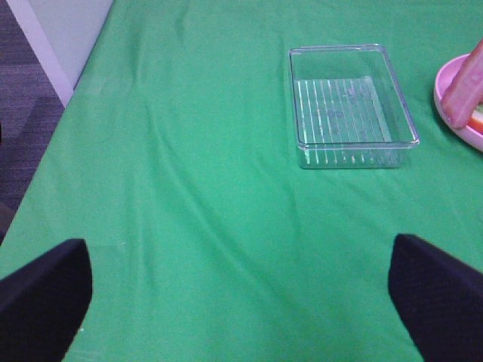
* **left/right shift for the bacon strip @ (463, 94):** right by 10.1 in
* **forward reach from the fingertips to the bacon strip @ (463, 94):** 12.6 in
